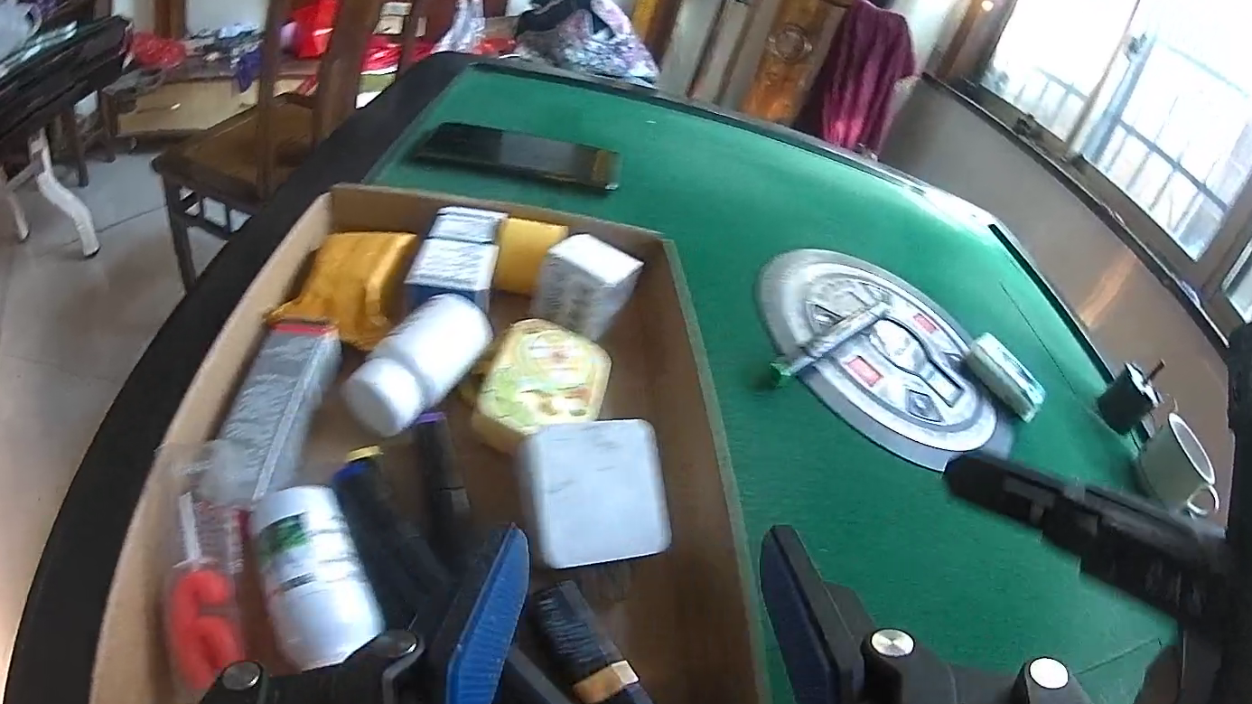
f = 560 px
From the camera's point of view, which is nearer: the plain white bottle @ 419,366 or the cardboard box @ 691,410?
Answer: the plain white bottle
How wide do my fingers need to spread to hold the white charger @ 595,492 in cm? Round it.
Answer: 5 centimeters
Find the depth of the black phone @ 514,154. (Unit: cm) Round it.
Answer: 40 centimeters
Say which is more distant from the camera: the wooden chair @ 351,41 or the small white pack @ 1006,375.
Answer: the wooden chair
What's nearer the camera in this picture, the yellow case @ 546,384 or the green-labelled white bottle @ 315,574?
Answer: the green-labelled white bottle
